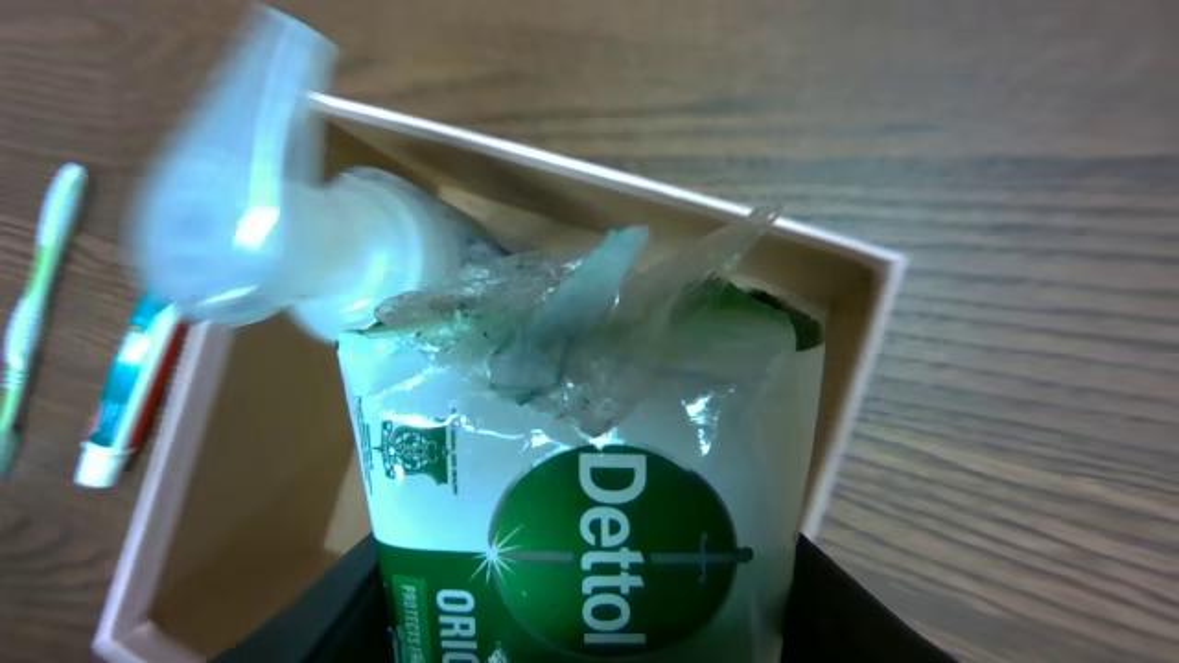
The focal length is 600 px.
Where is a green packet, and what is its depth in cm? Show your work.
Position in the image: (579, 549)
Edges: (370, 517), (808, 466)
Span in pixels = √((808 - 370)² + (517 - 466)²) = 441 px
True span ≈ 5.1 cm
Distance = focal length × true span / span in pixels = 600 × 5.1 / 441 = 6.9 cm
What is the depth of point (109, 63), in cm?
33.8
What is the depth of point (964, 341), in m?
0.22
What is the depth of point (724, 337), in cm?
6.4
